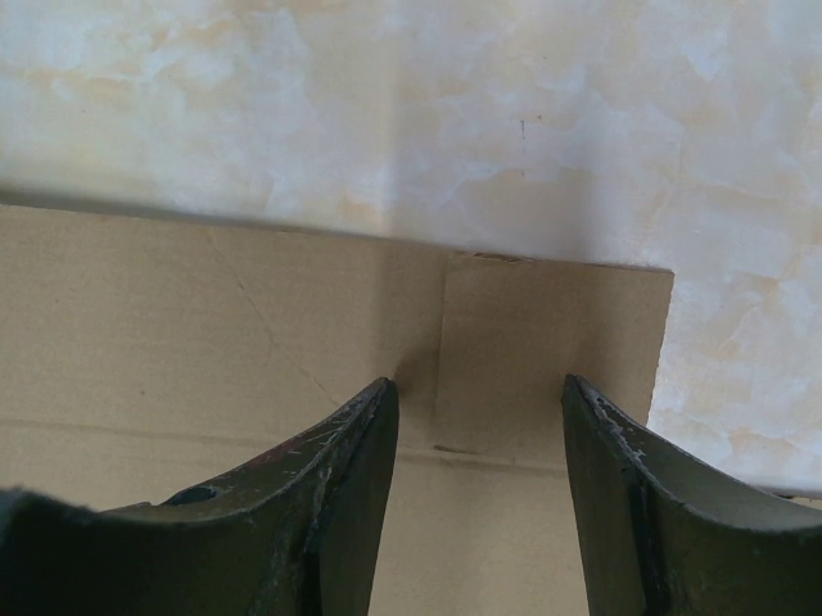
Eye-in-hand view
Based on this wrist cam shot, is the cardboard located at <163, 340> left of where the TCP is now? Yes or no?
Yes
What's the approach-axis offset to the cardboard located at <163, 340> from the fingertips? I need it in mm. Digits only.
12
